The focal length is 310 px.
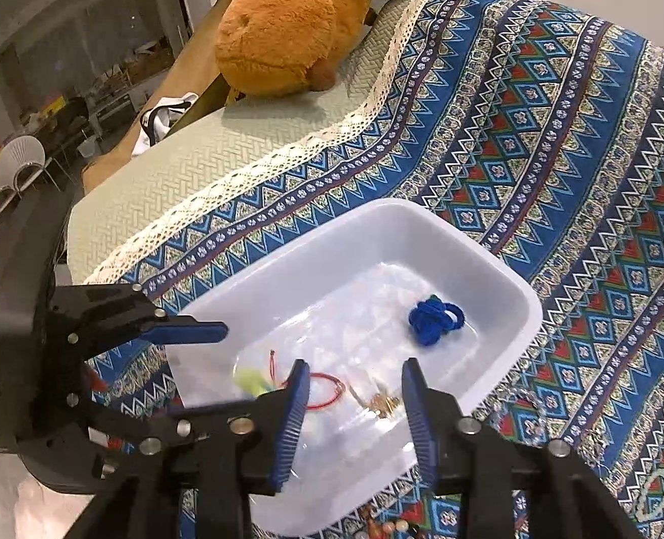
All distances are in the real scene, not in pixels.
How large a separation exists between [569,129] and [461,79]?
0.157 meters

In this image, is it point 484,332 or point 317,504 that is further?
point 484,332

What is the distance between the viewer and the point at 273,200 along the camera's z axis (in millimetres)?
387

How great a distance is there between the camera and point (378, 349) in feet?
0.949

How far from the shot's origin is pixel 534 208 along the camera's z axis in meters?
0.297

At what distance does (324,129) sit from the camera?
0.439 meters

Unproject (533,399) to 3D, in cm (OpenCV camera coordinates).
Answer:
(18.8, 12.0, 22.7)

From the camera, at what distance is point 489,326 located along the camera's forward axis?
0.882 ft

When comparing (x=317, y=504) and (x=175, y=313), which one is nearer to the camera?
(x=317, y=504)

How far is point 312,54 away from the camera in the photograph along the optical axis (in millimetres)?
346

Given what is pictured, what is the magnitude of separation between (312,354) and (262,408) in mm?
210

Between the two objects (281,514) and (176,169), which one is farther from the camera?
(176,169)

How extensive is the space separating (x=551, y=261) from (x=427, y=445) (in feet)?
1.018

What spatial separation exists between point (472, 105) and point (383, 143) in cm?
14.7

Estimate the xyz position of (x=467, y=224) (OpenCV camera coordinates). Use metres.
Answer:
(0.164, -0.058, 0.349)

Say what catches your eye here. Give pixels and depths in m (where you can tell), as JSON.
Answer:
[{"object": "thin chain", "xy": [527, 395]}, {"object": "tray", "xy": [513, 280], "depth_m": 0.241}]

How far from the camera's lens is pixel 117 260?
33.2cm

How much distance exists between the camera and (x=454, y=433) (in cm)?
7.1
